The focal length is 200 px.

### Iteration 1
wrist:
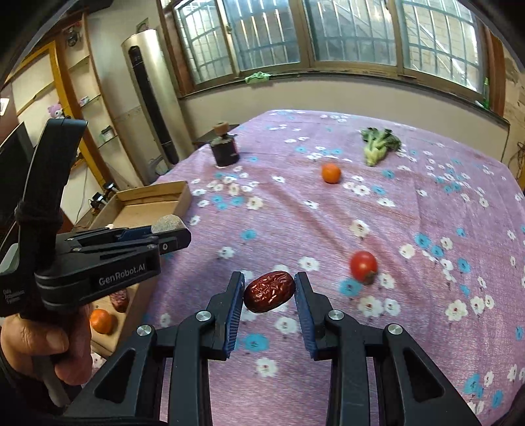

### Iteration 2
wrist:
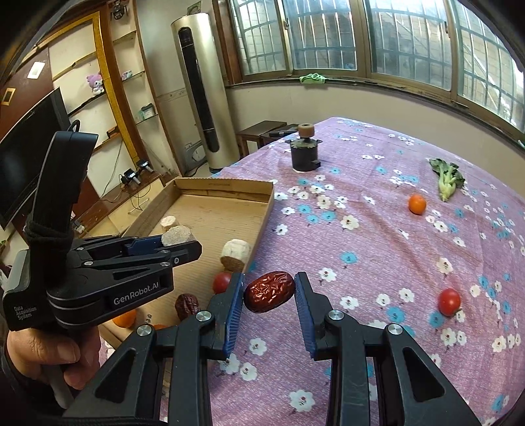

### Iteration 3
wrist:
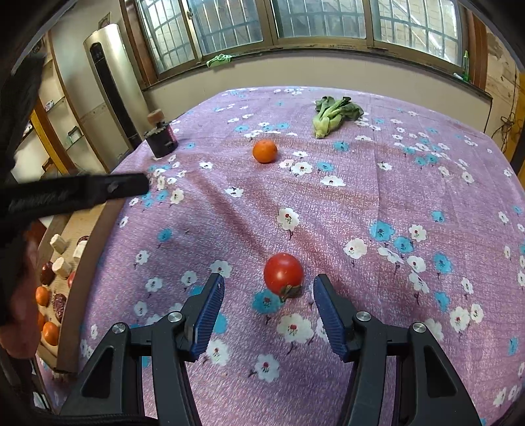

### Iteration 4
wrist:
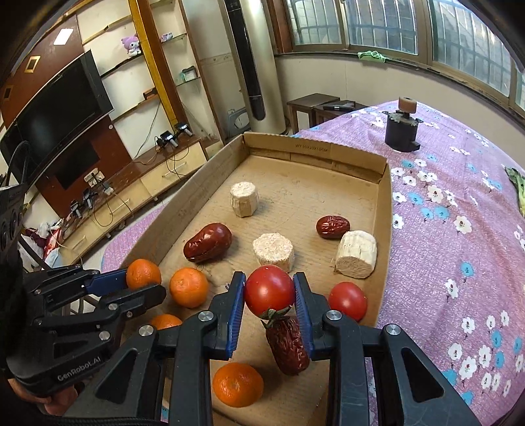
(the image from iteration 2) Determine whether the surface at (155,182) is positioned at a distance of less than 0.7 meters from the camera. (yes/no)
No
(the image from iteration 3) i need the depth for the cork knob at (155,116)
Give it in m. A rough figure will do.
Approximately 0.30 meters
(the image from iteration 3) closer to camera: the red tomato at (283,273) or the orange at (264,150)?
The red tomato
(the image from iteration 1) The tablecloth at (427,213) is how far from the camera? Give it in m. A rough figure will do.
Approximately 0.23 meters
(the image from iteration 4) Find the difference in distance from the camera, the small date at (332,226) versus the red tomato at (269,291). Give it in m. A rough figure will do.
Approximately 0.08 meters
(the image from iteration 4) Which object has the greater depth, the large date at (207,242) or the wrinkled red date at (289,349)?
The large date
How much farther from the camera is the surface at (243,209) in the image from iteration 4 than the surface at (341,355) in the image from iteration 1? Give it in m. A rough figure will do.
0.15 meters
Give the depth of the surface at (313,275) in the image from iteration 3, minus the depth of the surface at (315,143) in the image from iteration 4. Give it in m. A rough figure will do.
-0.08 meters
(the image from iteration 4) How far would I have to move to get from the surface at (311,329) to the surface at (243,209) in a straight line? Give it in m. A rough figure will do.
Approximately 0.15 meters
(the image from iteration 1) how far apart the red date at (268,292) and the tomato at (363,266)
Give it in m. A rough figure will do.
Approximately 0.11 meters
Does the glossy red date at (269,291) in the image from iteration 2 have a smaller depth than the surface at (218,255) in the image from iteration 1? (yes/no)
Yes
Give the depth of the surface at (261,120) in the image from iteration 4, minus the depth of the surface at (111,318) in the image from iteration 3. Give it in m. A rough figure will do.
1.60 meters
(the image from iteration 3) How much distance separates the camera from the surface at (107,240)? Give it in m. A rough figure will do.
Approximately 0.23 meters
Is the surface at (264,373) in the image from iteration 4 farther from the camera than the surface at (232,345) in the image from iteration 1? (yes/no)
Yes
